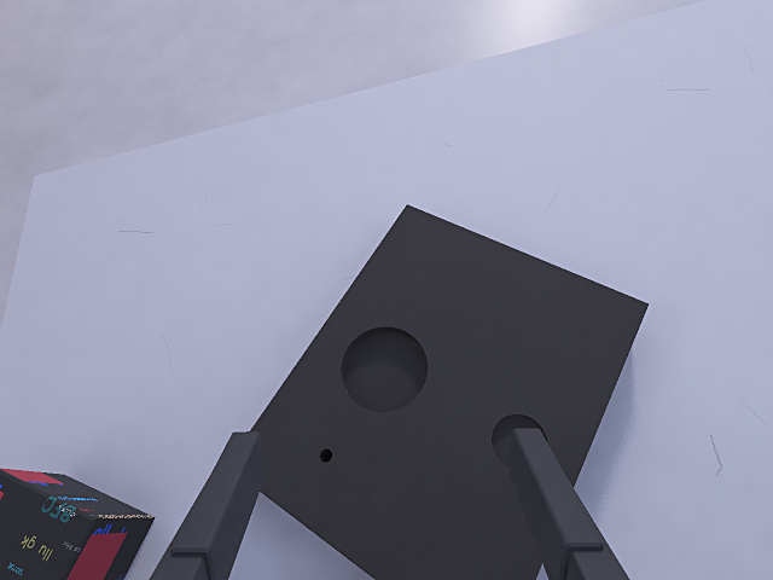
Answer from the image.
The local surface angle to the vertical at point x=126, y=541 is 0°.
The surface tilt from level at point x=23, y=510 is 0°.
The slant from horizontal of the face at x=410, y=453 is 0°.
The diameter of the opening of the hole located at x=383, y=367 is 3 centimetres.
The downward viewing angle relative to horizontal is 62°.
